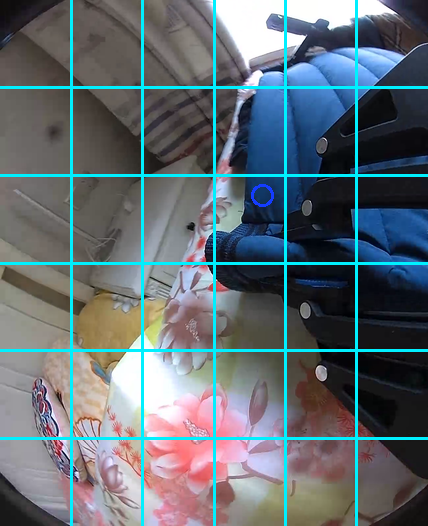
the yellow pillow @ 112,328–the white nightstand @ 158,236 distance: 28.6 cm
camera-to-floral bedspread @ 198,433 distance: 9.7 cm
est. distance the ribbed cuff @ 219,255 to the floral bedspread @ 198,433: 11.7 cm
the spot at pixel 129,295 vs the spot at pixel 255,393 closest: the spot at pixel 255,393
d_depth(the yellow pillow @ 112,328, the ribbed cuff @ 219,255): 35.5 cm
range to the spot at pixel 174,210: 58.5 cm
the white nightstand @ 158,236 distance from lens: 54.3 cm
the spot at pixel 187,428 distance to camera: 10.1 cm
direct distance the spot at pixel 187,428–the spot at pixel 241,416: 3.7 cm
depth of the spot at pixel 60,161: 54.7 cm
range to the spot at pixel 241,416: 10.6 cm
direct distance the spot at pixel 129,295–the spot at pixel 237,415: 46.8 cm
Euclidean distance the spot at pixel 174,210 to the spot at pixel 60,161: 55.7 cm
